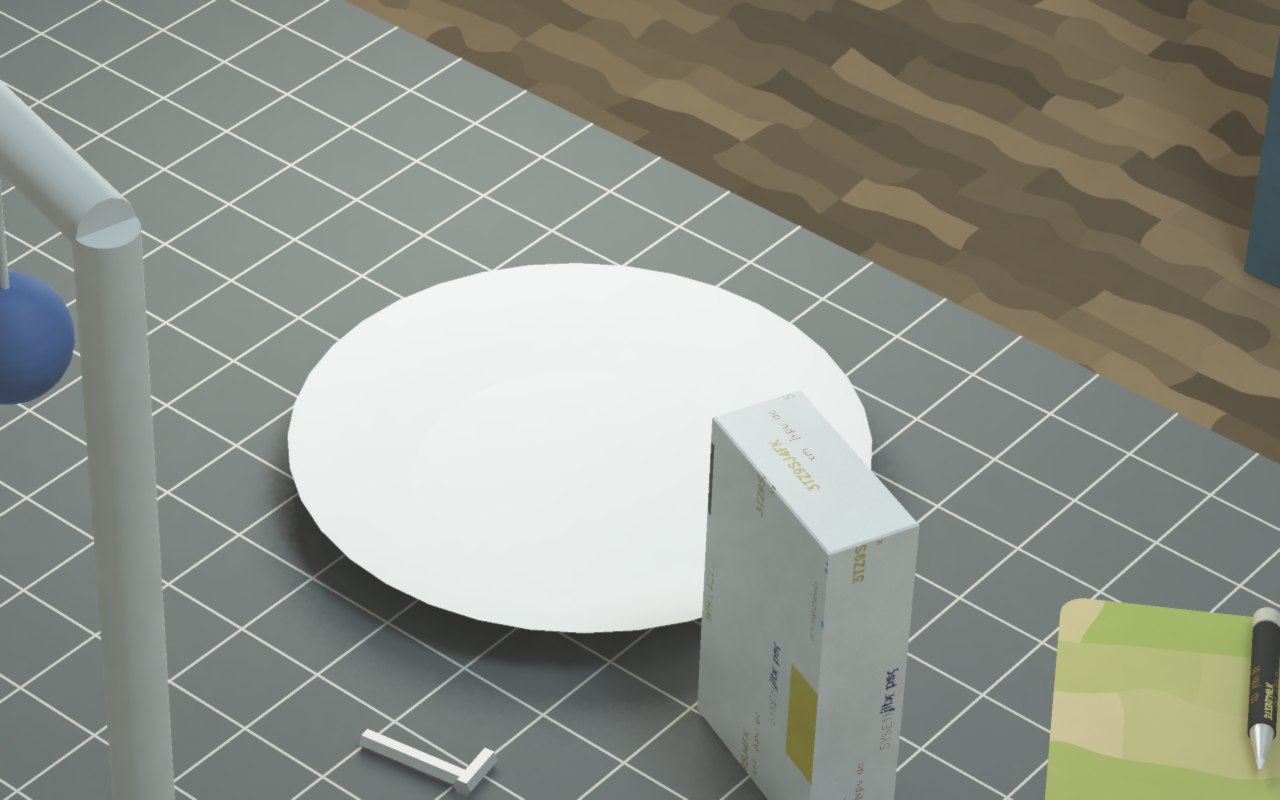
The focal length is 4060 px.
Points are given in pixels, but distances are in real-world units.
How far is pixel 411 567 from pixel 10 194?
1.124 feet

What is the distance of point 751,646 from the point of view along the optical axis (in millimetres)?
1566

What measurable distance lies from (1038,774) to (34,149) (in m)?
0.562

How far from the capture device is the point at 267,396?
1783mm

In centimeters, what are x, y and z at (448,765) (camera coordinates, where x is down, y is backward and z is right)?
(14.4, -159.4, -7.5)

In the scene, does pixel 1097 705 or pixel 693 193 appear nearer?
pixel 1097 705

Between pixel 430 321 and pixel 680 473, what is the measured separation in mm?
140

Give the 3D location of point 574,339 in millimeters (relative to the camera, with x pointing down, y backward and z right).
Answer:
(-27, -1806, -29)

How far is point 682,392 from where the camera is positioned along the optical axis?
178.7cm

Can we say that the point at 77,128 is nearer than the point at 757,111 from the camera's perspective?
Yes

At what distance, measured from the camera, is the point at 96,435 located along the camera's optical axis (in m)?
1.248

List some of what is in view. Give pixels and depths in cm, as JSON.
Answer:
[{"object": "hex key", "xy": [429, 762], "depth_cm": 159.5}, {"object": "marker", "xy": [1264, 682], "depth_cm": 163.8}]

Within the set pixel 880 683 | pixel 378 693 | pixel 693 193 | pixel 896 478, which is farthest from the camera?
pixel 693 193

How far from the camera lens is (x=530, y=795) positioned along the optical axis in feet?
5.223

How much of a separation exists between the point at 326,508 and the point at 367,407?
0.080m

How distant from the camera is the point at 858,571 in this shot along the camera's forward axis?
4.893ft

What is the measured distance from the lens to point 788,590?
151.9 centimetres

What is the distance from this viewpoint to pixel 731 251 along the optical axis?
187.7 centimetres
